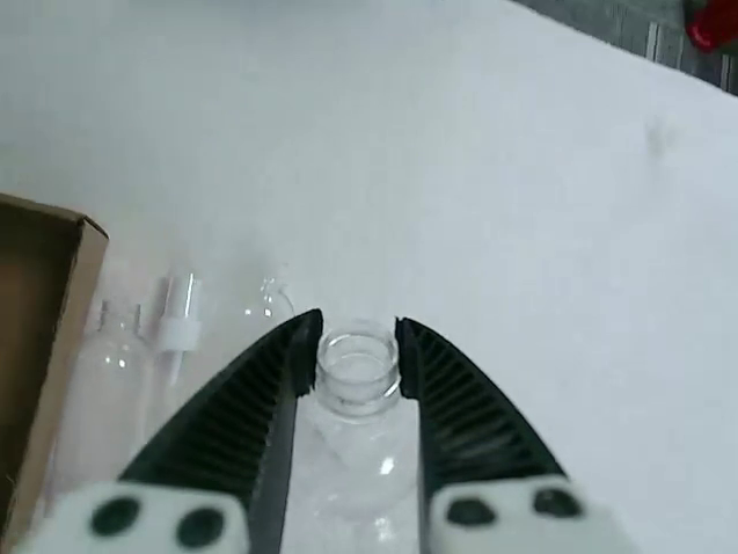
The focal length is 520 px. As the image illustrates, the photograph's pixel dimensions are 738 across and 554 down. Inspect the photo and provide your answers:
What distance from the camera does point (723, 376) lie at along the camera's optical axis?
36.5cm

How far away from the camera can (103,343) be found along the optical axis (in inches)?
10.62

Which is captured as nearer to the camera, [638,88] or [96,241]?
[96,241]

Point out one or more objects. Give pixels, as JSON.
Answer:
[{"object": "box wall", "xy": [45, 334]}, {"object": "clear bottle", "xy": [358, 387]}]

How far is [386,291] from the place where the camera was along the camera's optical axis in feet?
1.012

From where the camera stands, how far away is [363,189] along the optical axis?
1.017 feet

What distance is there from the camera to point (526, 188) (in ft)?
1.097

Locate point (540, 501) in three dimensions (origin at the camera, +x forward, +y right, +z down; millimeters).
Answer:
(78, 25, 33)

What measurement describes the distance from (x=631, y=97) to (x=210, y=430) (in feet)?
1.245

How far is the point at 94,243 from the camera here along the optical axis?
24.9 centimetres

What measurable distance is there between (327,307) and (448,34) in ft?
0.626

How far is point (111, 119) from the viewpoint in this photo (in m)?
0.281

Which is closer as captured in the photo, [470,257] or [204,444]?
[204,444]

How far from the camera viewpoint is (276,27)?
0.306m

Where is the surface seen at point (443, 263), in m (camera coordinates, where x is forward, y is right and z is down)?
(0.318, 0.045, -0.008)

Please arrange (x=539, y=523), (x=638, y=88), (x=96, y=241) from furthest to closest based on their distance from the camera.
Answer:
(x=638, y=88)
(x=96, y=241)
(x=539, y=523)

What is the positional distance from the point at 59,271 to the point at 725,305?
420mm

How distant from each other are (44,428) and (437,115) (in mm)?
268
